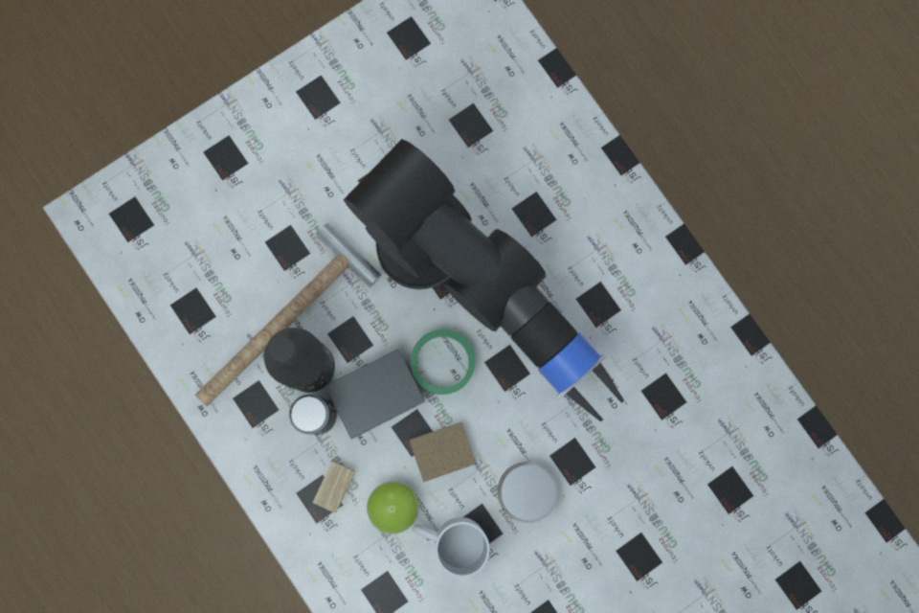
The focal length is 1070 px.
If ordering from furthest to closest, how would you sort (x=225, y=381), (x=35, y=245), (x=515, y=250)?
1. (x=35, y=245)
2. (x=225, y=381)
3. (x=515, y=250)

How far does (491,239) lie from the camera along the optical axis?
145.0 centimetres

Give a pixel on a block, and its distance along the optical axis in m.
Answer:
(334, 487), 1.517 m

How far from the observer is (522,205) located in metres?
1.603

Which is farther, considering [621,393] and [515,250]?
[621,393]

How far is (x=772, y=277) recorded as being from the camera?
100.70 inches

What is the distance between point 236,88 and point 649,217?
65.0 centimetres

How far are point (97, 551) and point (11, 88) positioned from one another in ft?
3.643

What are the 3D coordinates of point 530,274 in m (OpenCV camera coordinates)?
(0.096, -0.043, 1.436)

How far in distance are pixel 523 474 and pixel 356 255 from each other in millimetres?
397

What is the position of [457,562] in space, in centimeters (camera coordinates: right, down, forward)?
(-0.3, 36.6, 153.1)

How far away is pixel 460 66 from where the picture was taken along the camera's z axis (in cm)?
162.6

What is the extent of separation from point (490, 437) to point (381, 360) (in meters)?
0.197

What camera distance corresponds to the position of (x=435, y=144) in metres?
1.610

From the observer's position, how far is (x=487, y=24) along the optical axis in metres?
1.636

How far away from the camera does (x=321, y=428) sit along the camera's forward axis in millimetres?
1423

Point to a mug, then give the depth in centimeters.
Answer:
(459, 546), 153.4 centimeters

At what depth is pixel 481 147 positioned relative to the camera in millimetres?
1612

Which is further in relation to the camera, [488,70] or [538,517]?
[488,70]
